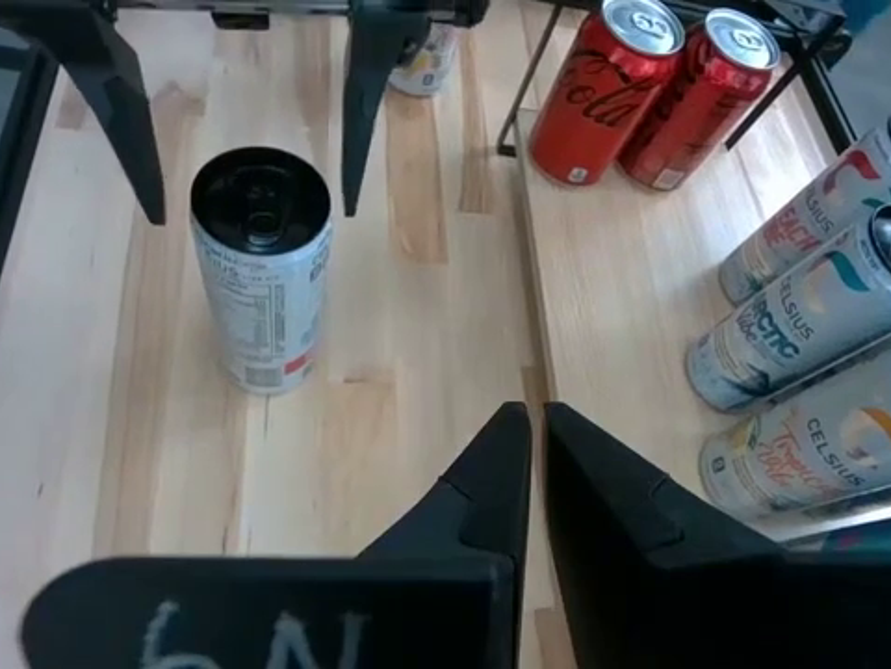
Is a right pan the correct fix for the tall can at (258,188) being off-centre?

no

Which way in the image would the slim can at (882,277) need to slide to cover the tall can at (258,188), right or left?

left

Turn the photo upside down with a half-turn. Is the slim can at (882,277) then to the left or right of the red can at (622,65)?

left

